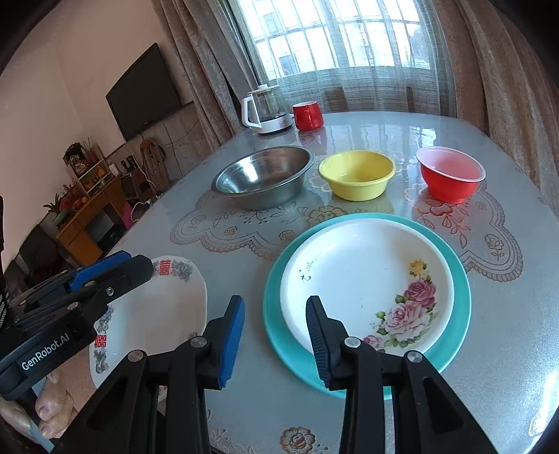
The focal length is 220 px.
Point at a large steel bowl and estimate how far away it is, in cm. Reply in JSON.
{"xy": [265, 178], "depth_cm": 39.3}
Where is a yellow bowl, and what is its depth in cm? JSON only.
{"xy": [358, 175], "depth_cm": 33.2}
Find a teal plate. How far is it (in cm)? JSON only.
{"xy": [445, 349], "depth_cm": 11.7}
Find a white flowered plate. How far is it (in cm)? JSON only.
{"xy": [377, 276], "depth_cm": 18.8}
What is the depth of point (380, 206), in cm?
27.5
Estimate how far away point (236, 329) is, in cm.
9.4
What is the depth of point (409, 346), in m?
0.127
